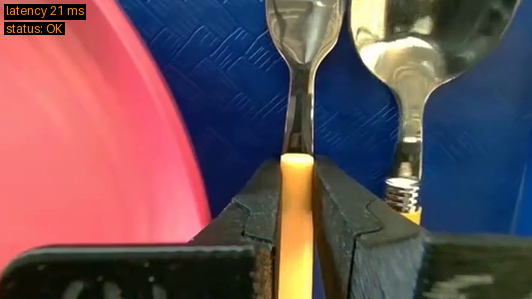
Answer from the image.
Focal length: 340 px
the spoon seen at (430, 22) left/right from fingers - 4 centimeters to the right
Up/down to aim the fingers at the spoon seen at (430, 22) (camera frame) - Up
